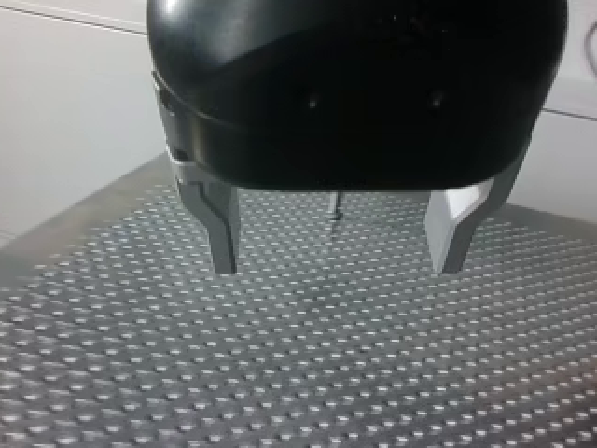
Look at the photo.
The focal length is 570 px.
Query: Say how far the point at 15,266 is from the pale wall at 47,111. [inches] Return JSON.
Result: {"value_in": 46.2}
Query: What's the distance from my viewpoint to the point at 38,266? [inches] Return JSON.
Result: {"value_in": 19.4}
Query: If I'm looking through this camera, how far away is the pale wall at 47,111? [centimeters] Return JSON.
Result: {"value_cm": 152.7}
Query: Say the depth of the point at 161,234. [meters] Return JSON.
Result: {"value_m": 0.566}
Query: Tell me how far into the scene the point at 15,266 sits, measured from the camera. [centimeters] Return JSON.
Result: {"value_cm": 48.8}
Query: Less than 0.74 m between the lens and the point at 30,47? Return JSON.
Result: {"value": false}
